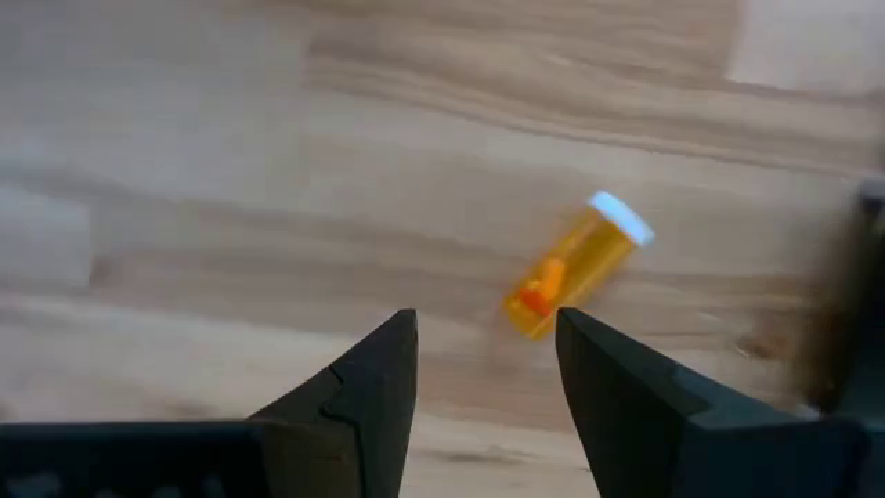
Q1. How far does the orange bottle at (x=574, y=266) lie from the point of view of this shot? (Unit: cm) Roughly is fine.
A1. Approximately 19 cm.

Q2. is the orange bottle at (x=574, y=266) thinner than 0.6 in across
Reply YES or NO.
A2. NO

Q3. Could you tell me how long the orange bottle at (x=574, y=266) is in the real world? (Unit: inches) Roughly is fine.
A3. close to 3 in

